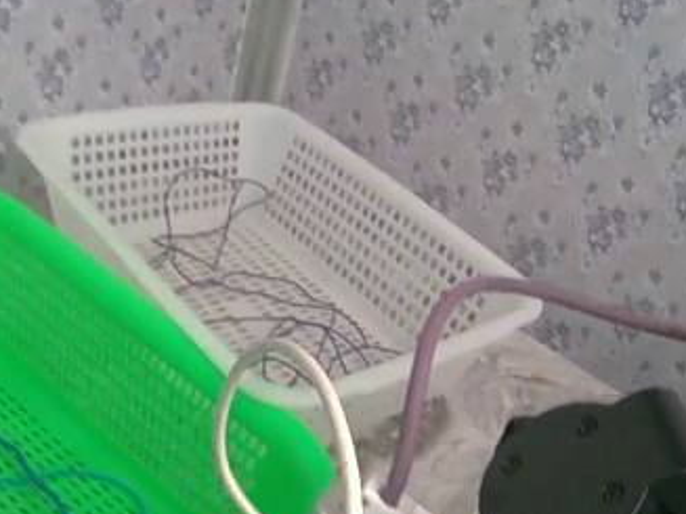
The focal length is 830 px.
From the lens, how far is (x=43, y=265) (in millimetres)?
514

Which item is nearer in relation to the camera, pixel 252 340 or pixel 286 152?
pixel 252 340

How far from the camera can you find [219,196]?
75.3cm

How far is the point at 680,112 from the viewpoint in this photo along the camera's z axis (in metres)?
0.69

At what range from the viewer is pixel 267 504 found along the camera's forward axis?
1.402ft

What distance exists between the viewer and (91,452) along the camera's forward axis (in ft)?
1.63

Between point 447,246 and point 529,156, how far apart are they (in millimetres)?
182

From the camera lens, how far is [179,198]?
2.372 feet

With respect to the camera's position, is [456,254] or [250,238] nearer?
[456,254]

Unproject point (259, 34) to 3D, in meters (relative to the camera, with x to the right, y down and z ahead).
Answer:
(-0.091, -0.241, 0.899)

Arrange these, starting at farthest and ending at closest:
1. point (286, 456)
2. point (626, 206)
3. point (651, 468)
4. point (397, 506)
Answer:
point (626, 206) > point (286, 456) > point (397, 506) > point (651, 468)

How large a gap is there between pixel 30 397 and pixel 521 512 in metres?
0.38

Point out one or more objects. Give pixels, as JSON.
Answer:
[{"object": "pale white cable", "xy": [347, 458]}]

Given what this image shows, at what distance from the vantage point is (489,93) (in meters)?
0.78

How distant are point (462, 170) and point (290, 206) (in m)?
0.19

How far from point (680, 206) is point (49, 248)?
1.678ft

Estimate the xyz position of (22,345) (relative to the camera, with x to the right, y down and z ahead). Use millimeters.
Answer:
(-209, 58, 533)

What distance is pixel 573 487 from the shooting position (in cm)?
24.0
